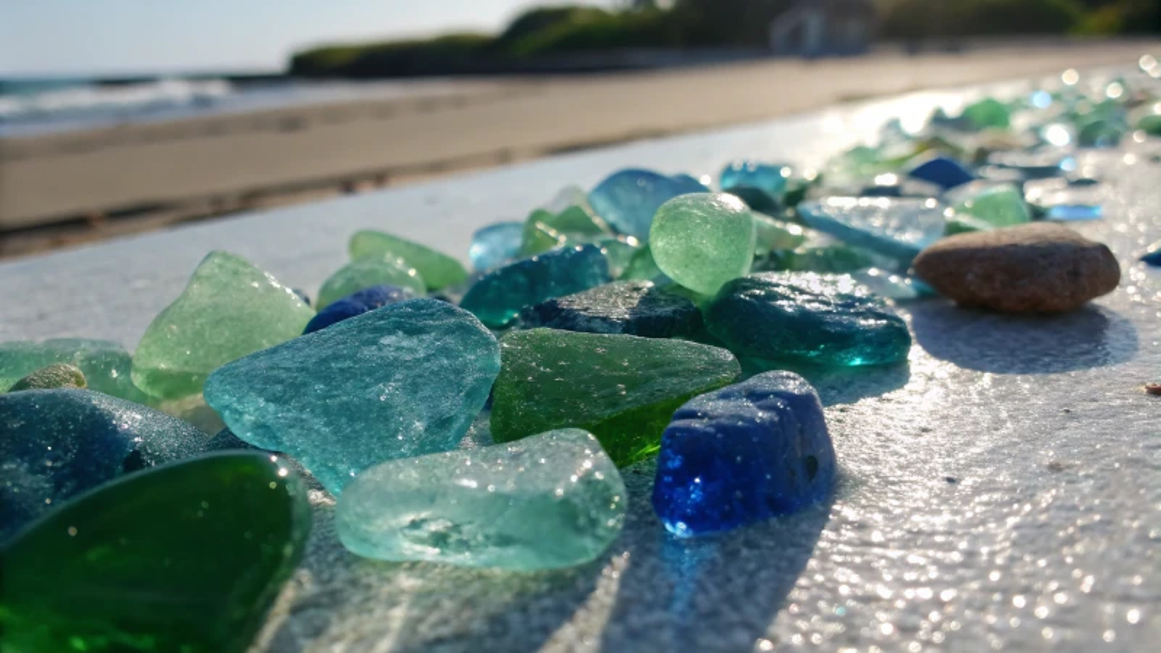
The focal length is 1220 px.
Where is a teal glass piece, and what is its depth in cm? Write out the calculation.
Pixel: (362, 389)
Endpoints: (222, 418), (498, 360)
Apparent span = sqrt((498 - 222)**2 + (418 - 360)**2) = 282 px
True span ~ 3.0 cm
Distance from the camera = focal length * true span / apparent span = 1220 * 3.0 / 282 = 13.0 cm
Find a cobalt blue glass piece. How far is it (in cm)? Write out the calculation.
Pixel: (743, 456)
Endpoints: (653, 505), (822, 412)
Apparent span = sqrt((822 - 653)**2 + (505 - 412)**2) = 193 px
True span ~ 1.8 cm
Distance from the camera = focal length * true span / apparent span = 1220 * 1.8 / 193 = 11.4 cm
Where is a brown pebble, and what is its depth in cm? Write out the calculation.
Pixel: (1020, 269)
Endpoints: (915, 267), (1119, 270)
Apparent span = sqrt((1119 - 915)**2 + (270 - 267)**2) = 204 px
True span ~ 2.9 cm
Distance from the camera = focal length * true span / apparent span = 1220 * 2.9 / 204 = 17.3 cm
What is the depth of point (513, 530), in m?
0.108
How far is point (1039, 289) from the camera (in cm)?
17.2
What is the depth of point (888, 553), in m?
0.112
